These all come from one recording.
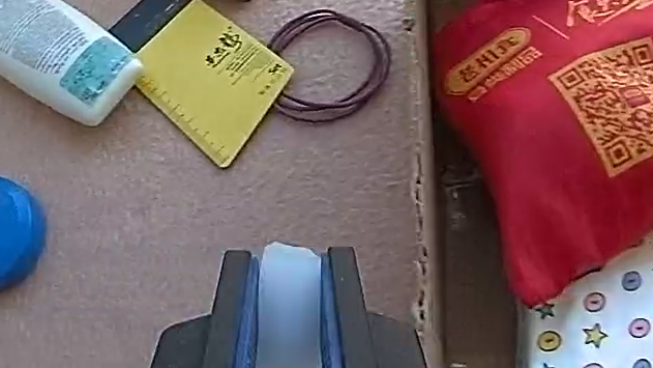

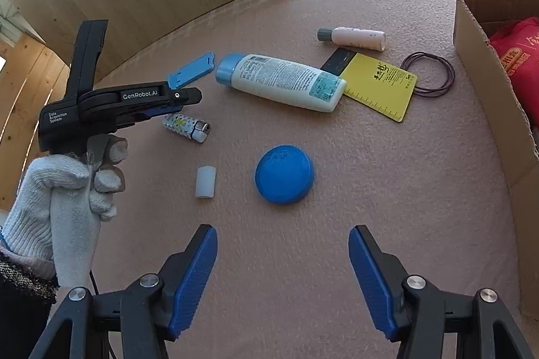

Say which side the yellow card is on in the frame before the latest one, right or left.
left

